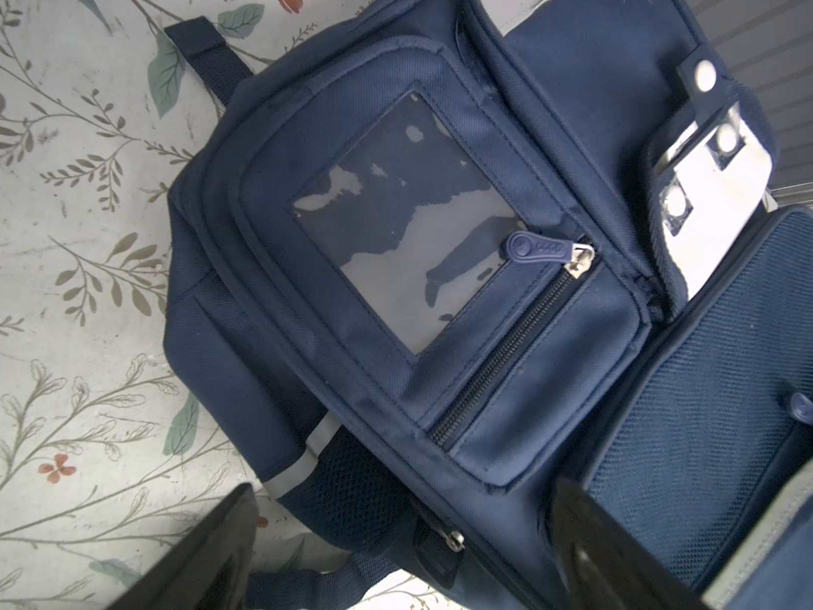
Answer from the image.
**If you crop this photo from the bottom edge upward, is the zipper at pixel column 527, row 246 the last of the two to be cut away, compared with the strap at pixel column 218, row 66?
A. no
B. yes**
A

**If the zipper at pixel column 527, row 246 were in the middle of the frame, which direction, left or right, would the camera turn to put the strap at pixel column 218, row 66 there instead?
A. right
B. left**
B

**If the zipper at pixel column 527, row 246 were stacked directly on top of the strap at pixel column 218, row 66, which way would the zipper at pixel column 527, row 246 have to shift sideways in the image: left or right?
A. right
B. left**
B

